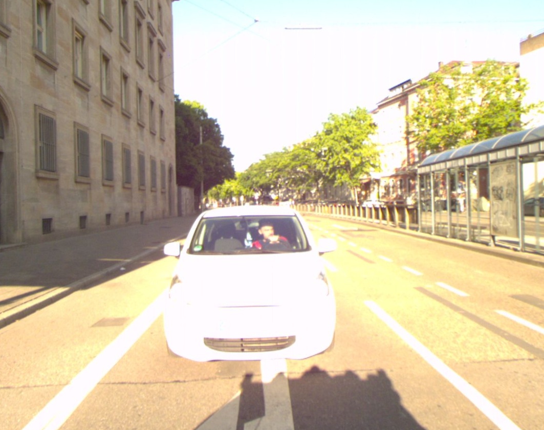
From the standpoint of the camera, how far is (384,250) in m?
14.4

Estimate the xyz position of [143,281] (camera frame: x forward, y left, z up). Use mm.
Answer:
(10001, 2802, -1427)

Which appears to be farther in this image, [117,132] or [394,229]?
[117,132]

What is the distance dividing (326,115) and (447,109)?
26245mm

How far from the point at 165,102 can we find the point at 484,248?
29.3 metres

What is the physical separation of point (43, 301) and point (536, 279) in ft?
29.3

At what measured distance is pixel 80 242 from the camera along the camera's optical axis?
17.2m

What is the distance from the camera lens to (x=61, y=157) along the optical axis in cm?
1722

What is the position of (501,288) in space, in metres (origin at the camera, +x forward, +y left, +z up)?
(8.26, -3.95, -1.27)

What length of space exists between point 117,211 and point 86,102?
6.35 m

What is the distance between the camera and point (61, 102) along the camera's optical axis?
17.3 m

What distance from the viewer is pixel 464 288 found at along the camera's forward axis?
8.29 m

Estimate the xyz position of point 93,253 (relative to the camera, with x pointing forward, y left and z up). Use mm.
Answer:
(14314, 5591, -1173)

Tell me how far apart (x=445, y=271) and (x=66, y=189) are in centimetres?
1402

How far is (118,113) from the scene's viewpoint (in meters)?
24.4

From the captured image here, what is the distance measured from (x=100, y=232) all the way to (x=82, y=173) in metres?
3.34

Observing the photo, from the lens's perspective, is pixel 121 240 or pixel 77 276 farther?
pixel 121 240

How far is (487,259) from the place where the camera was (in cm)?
1161

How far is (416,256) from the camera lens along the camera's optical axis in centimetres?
1275

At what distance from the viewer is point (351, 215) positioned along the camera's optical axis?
31.0m

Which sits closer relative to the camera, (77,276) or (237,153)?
(77,276)

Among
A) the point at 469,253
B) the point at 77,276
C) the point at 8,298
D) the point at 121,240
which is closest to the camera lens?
the point at 8,298

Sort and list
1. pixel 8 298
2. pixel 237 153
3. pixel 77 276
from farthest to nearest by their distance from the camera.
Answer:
1. pixel 237 153
2. pixel 77 276
3. pixel 8 298
